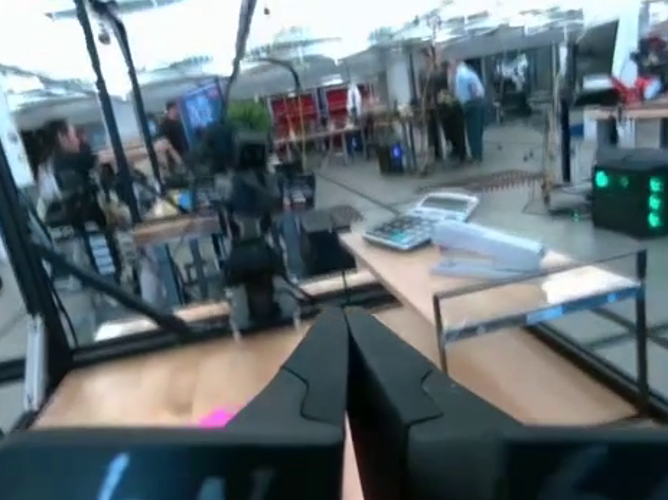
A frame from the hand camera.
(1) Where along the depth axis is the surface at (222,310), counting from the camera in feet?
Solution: 2.9
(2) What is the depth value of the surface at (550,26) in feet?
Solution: 14.0
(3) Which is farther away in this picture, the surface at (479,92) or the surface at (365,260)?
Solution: surface at (479,92)
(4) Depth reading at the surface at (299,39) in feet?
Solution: 13.4
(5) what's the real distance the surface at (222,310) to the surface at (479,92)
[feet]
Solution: 13.4
